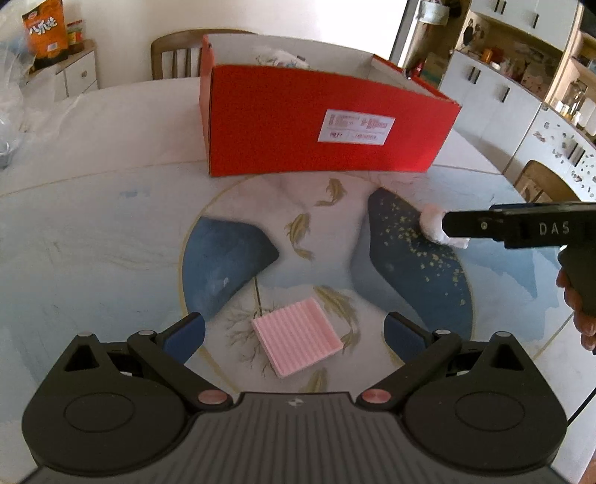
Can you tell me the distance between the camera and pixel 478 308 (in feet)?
0.68

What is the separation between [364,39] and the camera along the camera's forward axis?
961mm

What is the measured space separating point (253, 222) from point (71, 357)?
176mm

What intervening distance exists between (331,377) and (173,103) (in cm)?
41.0

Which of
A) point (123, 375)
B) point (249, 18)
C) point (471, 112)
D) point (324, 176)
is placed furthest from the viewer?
point (471, 112)

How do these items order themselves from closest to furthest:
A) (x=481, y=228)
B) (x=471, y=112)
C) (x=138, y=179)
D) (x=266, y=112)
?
(x=481, y=228) → (x=266, y=112) → (x=138, y=179) → (x=471, y=112)

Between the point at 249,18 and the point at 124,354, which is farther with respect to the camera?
the point at 249,18

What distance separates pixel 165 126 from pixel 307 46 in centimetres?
24.0

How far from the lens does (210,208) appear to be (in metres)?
0.23

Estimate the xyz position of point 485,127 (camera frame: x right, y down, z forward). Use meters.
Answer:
(1.522, -0.964, 1.687)

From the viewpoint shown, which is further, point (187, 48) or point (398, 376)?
point (187, 48)

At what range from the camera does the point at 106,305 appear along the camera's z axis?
0.15 metres

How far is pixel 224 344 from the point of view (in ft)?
0.52

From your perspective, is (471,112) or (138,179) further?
(471,112)

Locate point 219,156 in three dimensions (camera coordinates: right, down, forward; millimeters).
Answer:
(-67, -83, 235)

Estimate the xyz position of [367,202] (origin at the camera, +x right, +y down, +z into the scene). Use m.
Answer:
(0.072, -0.046, 0.270)

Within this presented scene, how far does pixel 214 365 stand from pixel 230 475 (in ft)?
0.39

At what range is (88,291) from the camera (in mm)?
157

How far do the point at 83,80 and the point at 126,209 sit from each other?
3.018 ft

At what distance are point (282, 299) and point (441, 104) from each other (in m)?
0.26

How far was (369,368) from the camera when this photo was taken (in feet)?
0.53

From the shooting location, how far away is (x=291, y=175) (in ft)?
0.90

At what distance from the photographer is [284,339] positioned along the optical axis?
158 mm
